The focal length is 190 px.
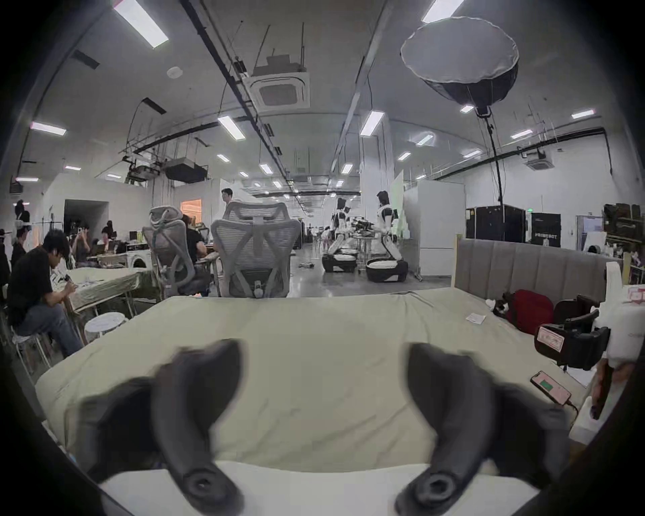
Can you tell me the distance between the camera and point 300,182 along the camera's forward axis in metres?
7.764

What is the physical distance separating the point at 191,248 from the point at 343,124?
20.580ft

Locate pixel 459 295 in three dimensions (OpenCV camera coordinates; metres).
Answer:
(0.841, 0.226, 0.975)

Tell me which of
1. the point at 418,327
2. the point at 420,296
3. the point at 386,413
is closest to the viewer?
the point at 386,413

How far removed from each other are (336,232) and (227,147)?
5634 mm

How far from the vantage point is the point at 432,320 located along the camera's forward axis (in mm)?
726

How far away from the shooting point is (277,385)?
413 millimetres

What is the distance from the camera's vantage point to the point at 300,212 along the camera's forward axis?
297.36 inches

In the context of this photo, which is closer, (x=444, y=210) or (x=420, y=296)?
(x=420, y=296)

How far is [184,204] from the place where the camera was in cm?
572.8

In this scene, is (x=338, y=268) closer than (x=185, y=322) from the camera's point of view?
No

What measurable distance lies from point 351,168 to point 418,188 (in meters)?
4.536

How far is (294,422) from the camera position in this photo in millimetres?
300

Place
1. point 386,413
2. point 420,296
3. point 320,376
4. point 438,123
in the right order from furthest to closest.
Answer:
1. point 438,123
2. point 420,296
3. point 320,376
4. point 386,413

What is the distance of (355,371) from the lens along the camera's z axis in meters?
0.471

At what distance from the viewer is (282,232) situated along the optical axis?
104.6cm

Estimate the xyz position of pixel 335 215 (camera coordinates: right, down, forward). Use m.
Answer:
(0.253, -0.873, 3.795)

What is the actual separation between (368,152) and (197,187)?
6.144 metres

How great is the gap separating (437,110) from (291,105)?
4.679 meters

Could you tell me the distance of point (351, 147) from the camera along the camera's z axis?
626.2 centimetres

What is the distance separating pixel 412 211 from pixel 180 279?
12.013 ft

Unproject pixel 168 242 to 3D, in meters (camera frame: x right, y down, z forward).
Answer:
(-1.231, -0.132, 1.198)

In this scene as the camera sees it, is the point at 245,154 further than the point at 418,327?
Yes
